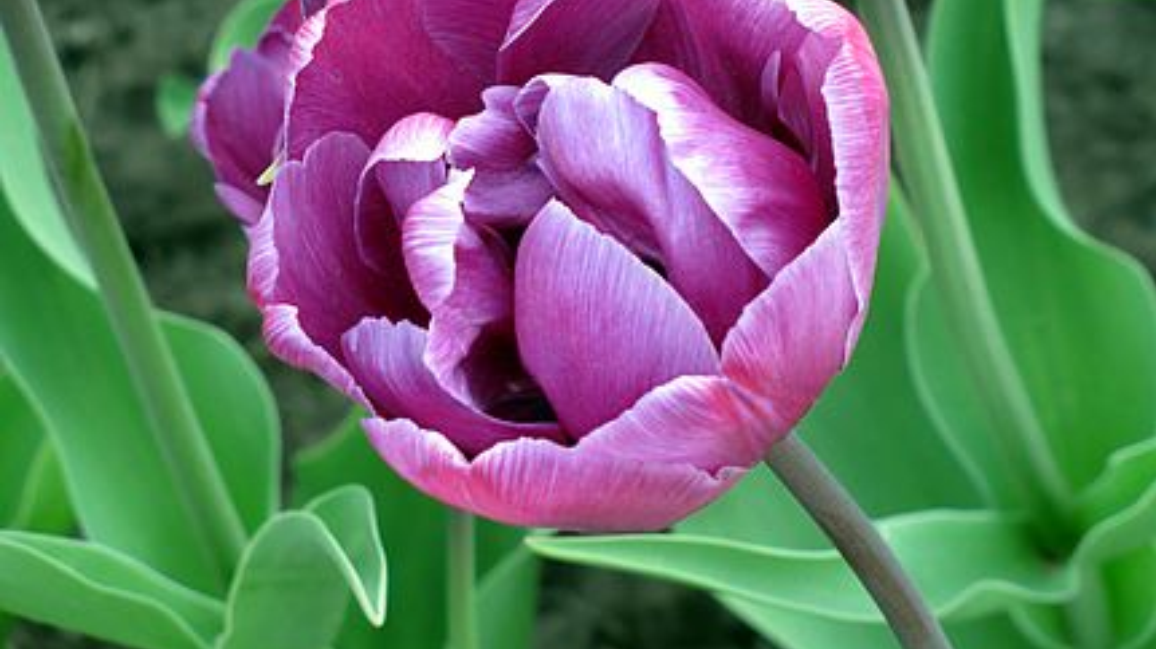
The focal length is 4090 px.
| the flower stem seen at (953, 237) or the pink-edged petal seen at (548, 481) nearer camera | the pink-edged petal |
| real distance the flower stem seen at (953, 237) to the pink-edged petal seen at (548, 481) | 15.3 cm |
